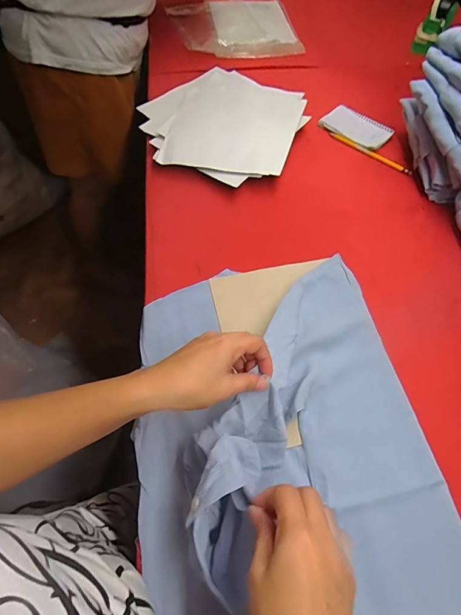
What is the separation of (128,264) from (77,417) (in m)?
1.338

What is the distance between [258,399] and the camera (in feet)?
1.222

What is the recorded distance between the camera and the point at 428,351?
51.8 centimetres

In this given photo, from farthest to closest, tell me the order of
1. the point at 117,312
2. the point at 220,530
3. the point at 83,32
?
1. the point at 117,312
2. the point at 83,32
3. the point at 220,530

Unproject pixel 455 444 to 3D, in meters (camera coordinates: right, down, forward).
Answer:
(0.296, 0.180, 0.468)

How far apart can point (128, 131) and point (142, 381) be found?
0.841 metres

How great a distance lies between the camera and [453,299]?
527mm

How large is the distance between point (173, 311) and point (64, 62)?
61.8cm

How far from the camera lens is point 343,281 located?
0.522m

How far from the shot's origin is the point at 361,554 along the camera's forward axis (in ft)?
1.145

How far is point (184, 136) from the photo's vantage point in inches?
25.98

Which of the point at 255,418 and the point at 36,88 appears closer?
the point at 255,418

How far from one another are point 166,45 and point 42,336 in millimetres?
1079

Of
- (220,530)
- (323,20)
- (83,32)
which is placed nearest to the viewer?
(220,530)

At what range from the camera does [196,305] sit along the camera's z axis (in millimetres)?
512

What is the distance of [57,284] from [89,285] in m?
0.135

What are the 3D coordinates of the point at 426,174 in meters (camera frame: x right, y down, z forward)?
(0.342, -0.233, 0.621)

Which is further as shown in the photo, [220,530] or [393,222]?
[393,222]

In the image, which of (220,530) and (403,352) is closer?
(220,530)

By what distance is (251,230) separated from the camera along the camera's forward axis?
2.085 feet

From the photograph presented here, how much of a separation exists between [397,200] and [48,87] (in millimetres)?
799

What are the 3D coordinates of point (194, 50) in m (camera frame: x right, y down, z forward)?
(-0.088, -0.623, 0.862)

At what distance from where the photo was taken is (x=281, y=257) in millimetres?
623
